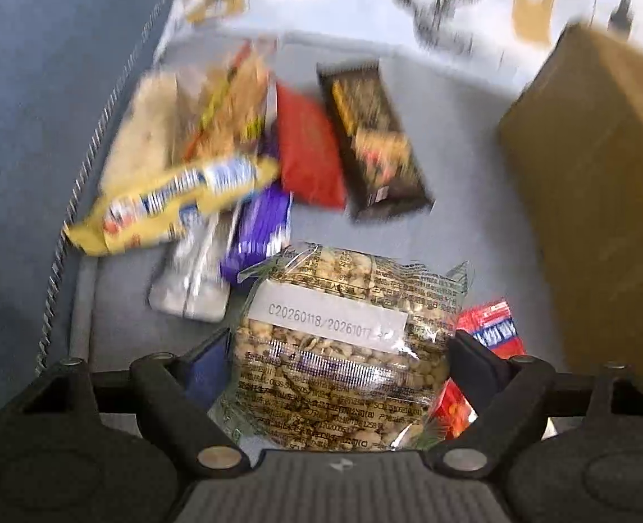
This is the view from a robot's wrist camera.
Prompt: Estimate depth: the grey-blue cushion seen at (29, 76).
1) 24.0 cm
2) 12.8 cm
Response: 2

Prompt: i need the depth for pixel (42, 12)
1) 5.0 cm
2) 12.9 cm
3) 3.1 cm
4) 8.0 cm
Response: 2

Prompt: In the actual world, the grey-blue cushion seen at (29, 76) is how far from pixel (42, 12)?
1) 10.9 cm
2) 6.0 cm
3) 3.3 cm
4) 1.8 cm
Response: 3

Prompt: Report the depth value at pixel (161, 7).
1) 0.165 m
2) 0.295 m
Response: 2

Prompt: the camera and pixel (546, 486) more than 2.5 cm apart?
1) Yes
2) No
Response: 1

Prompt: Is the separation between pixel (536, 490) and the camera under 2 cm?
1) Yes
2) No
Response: 2

